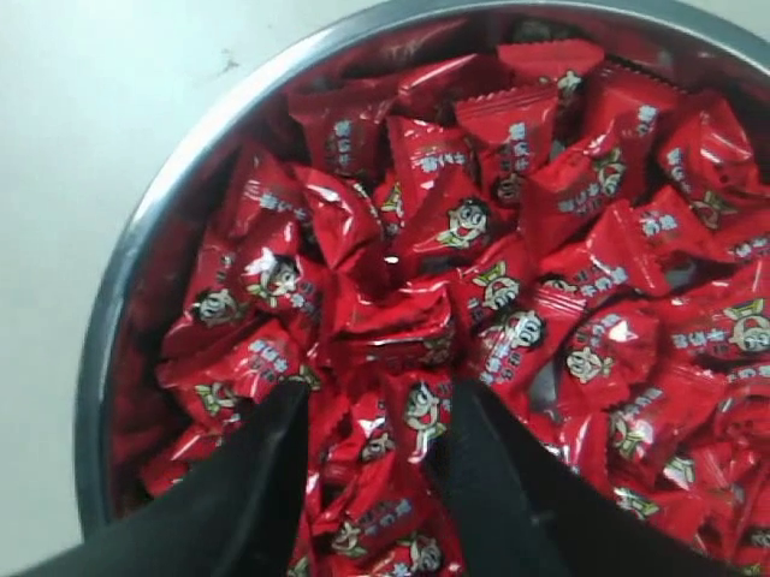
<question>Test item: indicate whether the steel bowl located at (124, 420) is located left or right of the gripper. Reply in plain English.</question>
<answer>Left, that's it.</answer>
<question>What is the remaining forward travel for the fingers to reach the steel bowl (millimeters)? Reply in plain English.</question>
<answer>The steel bowl is 41 mm ahead.</answer>
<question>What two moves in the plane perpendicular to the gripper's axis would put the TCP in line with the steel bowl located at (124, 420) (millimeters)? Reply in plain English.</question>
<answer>Move the gripper 71 mm left and 28 mm down.</answer>
